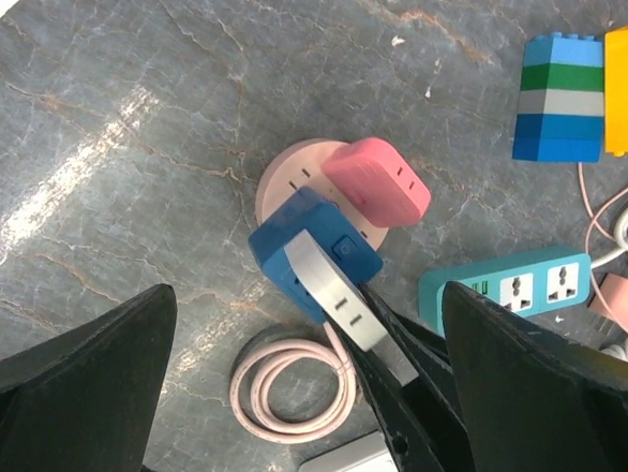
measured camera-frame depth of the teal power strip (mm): 406
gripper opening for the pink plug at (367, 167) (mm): 68
